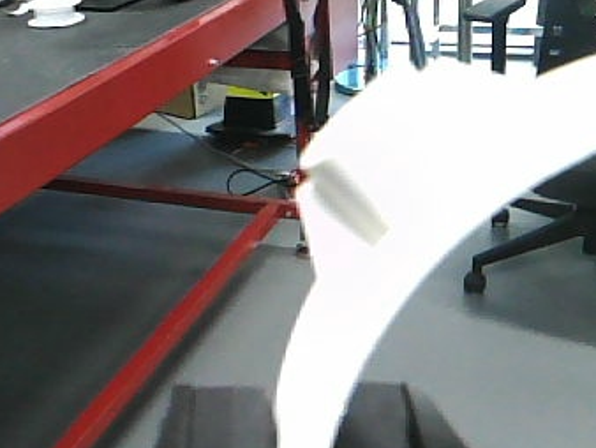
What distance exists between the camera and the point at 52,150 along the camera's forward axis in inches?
48.80

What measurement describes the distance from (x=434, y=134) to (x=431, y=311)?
1.962 m

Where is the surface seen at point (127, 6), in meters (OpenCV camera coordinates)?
(-0.335, -0.430, 1.732)

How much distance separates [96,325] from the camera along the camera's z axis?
206.2cm

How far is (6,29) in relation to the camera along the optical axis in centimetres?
162.7

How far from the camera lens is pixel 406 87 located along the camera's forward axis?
12.7 centimetres

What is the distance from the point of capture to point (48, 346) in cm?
200.4

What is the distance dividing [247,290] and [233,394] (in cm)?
206.2

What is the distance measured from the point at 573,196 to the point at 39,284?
4.320 feet

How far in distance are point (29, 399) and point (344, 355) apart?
1.875 m

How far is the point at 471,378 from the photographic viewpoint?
5.940 ft

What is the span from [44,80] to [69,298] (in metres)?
0.949

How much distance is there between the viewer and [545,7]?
214.7 cm

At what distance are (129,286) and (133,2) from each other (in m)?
0.758

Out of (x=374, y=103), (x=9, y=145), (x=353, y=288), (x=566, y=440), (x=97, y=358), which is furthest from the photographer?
(x=97, y=358)

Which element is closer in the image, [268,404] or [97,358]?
[268,404]

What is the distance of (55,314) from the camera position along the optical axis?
2115 mm

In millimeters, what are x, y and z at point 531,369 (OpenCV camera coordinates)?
(481, 300, 1819)

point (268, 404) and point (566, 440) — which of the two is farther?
point (566, 440)

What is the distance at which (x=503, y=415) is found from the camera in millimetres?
1707

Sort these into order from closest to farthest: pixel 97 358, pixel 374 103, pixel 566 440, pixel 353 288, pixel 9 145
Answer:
pixel 353 288 < pixel 374 103 < pixel 9 145 < pixel 566 440 < pixel 97 358

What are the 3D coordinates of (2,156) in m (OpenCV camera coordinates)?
(-0.382, -0.088, 1.143)

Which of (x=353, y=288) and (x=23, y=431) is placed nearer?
(x=353, y=288)
